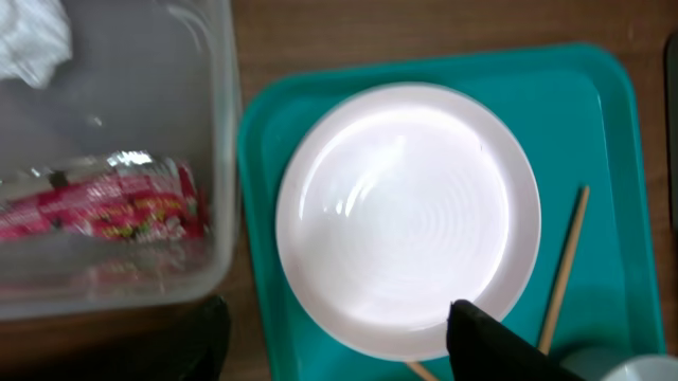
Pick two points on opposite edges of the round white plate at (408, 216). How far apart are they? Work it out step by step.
Physical size: about 18.3 cm
Opposite edges: (312, 318), (504, 125)
Size in pixels = sqrt((504 - 312)^2 + (318 - 125)^2) = 272 px
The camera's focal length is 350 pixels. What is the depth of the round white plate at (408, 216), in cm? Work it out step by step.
Depth = focal length * physical size / size in pixels = 350 * 18.3 / 272 = 23.5 cm
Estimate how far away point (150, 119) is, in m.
0.224
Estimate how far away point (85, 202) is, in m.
0.190
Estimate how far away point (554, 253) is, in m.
0.271
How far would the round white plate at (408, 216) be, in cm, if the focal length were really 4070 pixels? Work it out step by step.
Depth = focal length * physical size / size in pixels = 4070 * 18.3 / 272 = 273.8 cm
